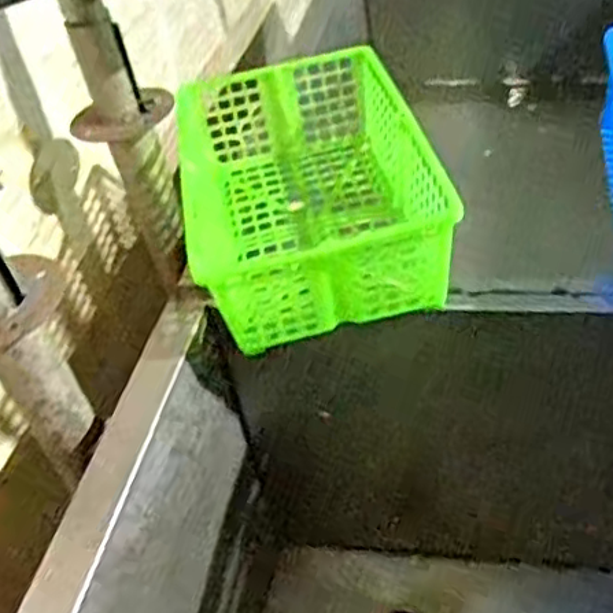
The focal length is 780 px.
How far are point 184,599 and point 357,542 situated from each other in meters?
0.292

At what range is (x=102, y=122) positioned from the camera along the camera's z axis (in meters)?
0.756

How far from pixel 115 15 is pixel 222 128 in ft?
0.965

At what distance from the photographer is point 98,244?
95.1cm

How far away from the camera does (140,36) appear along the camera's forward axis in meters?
1.051

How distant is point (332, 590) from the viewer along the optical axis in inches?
34.48

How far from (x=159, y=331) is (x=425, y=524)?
39.0cm

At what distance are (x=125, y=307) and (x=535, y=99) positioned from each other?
2.869 ft

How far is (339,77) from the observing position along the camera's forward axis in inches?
32.87

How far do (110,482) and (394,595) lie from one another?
0.433m

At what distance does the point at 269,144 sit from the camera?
0.869m

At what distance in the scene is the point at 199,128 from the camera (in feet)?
2.772

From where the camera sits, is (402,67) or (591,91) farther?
(402,67)

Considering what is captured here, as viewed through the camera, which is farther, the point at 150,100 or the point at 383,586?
the point at 383,586

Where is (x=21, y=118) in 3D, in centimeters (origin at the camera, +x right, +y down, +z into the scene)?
(-28.6, -18.8, 78.3)

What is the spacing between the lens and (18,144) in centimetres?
78.0

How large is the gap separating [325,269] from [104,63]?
11.67 inches

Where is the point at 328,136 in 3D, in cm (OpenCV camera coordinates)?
(2.5, -19.1, 87.2)

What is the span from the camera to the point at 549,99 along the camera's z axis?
147.7cm

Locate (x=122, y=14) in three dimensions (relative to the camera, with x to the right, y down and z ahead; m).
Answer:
(-0.241, -0.384, 1.024)

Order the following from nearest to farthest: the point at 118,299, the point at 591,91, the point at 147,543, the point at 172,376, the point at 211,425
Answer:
1. the point at 147,543
2. the point at 172,376
3. the point at 211,425
4. the point at 118,299
5. the point at 591,91

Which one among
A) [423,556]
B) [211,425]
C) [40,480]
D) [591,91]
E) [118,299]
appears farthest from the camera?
[591,91]
